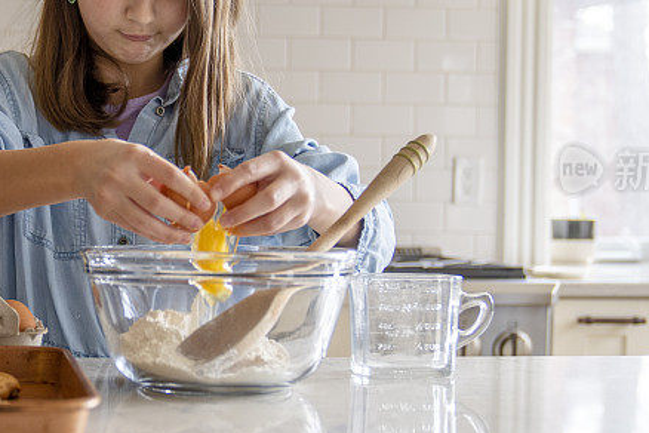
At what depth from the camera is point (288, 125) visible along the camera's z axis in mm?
1599

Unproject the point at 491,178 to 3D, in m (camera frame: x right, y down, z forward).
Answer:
(0.45, -0.10, 3.23)

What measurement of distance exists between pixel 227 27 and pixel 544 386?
2.03 feet

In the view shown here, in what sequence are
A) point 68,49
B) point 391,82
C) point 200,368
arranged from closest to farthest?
point 200,368
point 68,49
point 391,82

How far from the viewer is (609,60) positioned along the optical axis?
11.4 ft

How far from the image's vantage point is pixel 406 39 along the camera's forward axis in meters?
3.18

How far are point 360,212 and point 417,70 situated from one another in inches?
87.0

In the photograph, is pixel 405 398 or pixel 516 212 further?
pixel 516 212

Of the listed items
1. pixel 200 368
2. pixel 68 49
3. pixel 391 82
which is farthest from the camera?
pixel 391 82

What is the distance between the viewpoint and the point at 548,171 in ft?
10.6

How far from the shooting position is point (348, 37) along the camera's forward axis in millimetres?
3152

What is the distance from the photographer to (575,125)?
3455 mm

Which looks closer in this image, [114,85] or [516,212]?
[114,85]

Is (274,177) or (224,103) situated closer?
(274,177)

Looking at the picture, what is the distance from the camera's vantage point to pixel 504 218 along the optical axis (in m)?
3.22

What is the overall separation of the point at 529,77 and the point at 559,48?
284 millimetres

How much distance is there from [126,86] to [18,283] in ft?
0.95

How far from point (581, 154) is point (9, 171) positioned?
253 centimetres

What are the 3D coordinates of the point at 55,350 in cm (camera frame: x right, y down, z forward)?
(-21, 11, 94)

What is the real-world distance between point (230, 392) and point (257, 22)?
2240mm

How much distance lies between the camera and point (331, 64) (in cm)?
315

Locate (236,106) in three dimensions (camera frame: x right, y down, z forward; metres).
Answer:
(-0.12, -0.15, 1.58)

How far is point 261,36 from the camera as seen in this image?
3114 millimetres
